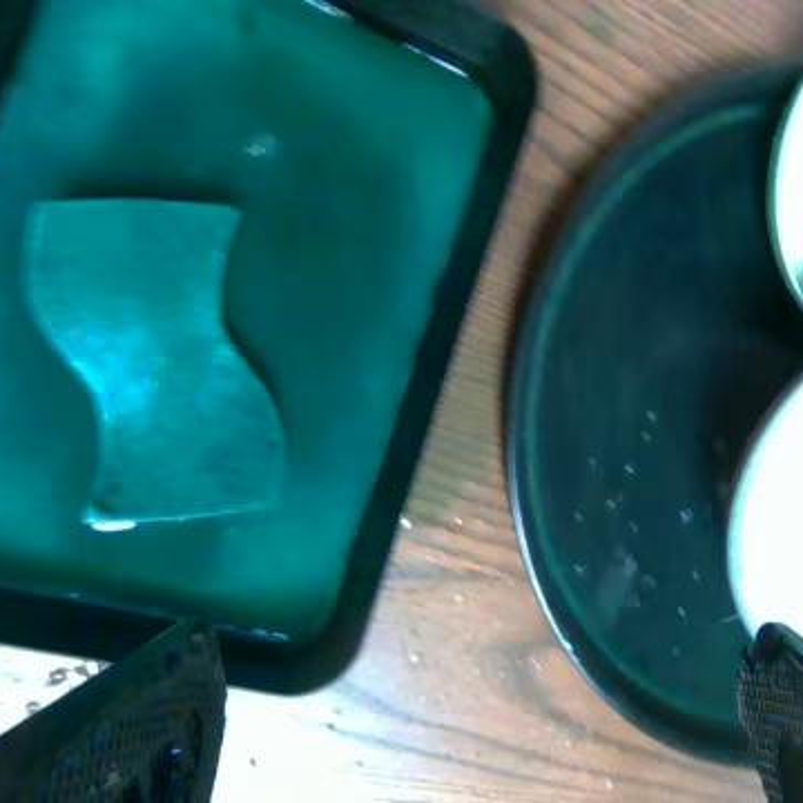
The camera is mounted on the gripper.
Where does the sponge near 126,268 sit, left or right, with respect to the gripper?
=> Left, as far as I can tell.
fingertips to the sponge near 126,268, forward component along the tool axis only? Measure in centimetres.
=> I'd say 17.8 cm.
